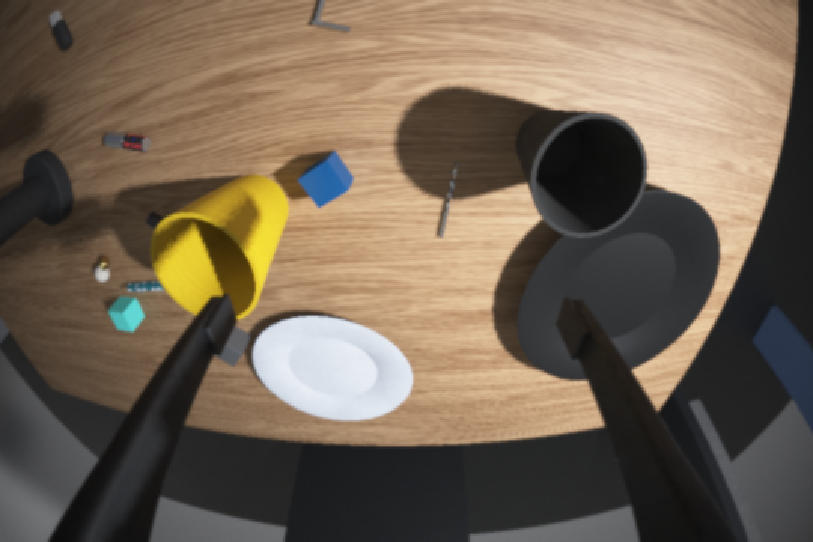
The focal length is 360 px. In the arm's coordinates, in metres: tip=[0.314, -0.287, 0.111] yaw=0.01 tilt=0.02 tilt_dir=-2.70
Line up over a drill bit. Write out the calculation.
Drill bit: at (449, 199)
Where the gripper would land: (407, 152)
Gap right in the image ~ 0.034 m
Gap up in the image ~ -0.036 m
Image right, in the arm's axes = (cos(yaw), sin(yaw)) = (cos(0.01), sin(0.01)) = (1.000, 0.010)
Image up, in the arm's axes = (-sin(yaw), cos(yaw)) = (-0.010, 1.000)
Move = gap right * image right + gap up * image up = 0.034 * (1.000, 0.010) + (-0.036) * (-0.010, 1.000) = (0.034, -0.036) m
New position = tip + move = (0.314, -0.287) + (0.034, -0.036) = (0.348, -0.323) m
Length of the move = sqrt(0.034**2 + (-0.036)**2) = 0.050 m
Already lined up (within 0.02 m)? 0.050 >= 0.02, so no
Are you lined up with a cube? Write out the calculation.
Cube: at (325, 179)
Where the gripper would land: (407, 152)
Gap right in the image ~ -0.056 m
Gap up in the image ~ -0.012 m
Image right, in the arm's axes = (cos(yaw), sin(yaw)) = (cos(0.01), sin(0.01)) = (1.000, 0.010)
Image up, in the arm's axes = (-sin(yaw), cos(yaw)) = (-0.010, 1.000)
Move = gap right * image right + gap up * image up = -0.056 * (1.000, 0.010) + (-0.012) * (-0.010, 1.000) = (-0.056, -0.013) m
New position = tip + move = (0.314, -0.287) + (-0.056, -0.013) = (0.258, -0.300) m
Length of the move = sqrt((-0.056)**2 + (-0.013)**2) = 0.057 m
Lined up (within 0.02 m)? 0.057 >= 0.02, so no
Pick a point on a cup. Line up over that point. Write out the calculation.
Cup: at (581, 169)
Where the gripper would land: (407, 152)
Gap right in the image ~ 0.133 m
Gap up in the image ~ 0.001 m
Image right, in the arm's axes = (cos(yaw), sin(yaw)) = (cos(0.01), sin(0.01)) = (1.000, 0.010)
Image up, in the arm's axes = (-sin(yaw), cos(yaw)) = (-0.010, 1.000)
Move = gap right * image right + gap up * image up = 0.133 * (1.000, 0.010) + 0.001 * (-0.010, 1.000) = (0.133, 0.002) m
New position = tip + move = (0.314, -0.287) + (0.133, 0.002) = (0.447, -0.285) m
Length of the move = sqrt(0.133**2 + 0.002**2) = 0.133 m
Already lined up (within 0.02 m)? 0.133 >= 0.02, so no
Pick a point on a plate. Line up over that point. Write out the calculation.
Plate: at (625, 283)
Where the gripper would land: (407, 152)
Gap right in the image ~ 0.224 m
Gap up in the image ~ -0.114 m
Image right, in the arm's axes = (cos(yaw), sin(yaw)) = (cos(0.01), sin(0.01)) = (1.000, 0.010)
Image up, in the arm's axes = (-sin(yaw), cos(yaw)) = (-0.010, 1.000)
Move = gap right * image right + gap up * image up = 0.224 * (1.000, 0.010) + (-0.114) * (-0.010, 1.000) = (0.225, -0.112) m
New position = tip + move = (0.314, -0.287) + (0.225, -0.112) = (0.539, -0.399) m
Length of the move = sqrt(0.225**2 + (-0.112)**2) = 0.251 m
Already lined up (within 0.02 m)? 0.251 >= 0.02, so no
